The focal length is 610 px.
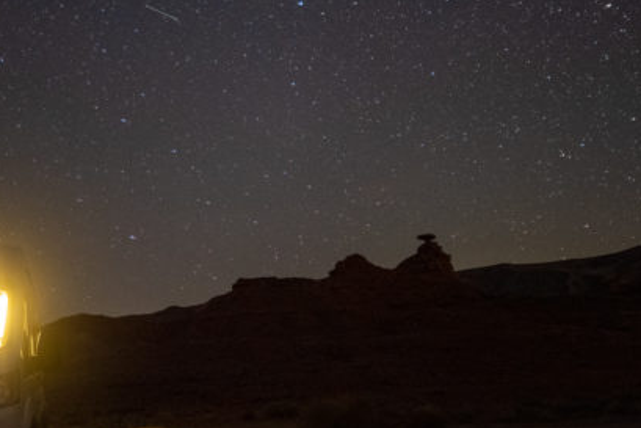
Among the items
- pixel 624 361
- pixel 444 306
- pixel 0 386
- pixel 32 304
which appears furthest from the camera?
pixel 444 306

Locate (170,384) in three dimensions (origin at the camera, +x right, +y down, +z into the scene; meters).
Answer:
(-9.55, 10.98, 37.34)

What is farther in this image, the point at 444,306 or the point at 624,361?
the point at 444,306

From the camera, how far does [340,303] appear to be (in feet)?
198

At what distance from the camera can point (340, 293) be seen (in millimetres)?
62720

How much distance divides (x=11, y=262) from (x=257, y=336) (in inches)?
1830

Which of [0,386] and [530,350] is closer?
[0,386]

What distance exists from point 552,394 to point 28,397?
28.7m

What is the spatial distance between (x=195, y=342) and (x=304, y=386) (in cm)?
2000

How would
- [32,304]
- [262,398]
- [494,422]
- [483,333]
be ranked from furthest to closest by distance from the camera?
[483,333] > [262,398] > [494,422] > [32,304]

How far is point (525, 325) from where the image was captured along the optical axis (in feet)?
171

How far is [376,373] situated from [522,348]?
40.2 feet

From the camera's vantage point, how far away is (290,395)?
32272mm

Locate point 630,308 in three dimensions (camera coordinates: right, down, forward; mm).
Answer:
(30140, 9728, 67099)

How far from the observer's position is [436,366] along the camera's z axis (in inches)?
1576

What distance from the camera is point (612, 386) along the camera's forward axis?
32.1m

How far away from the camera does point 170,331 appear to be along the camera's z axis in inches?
2318

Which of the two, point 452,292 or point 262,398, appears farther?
point 452,292

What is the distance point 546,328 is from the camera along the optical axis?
5091 cm

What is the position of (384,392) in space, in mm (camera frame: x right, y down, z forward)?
(3197, 9414, 32470)

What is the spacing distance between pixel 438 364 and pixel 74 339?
1400 inches

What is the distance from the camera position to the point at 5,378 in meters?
4.99

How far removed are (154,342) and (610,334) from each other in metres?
37.5
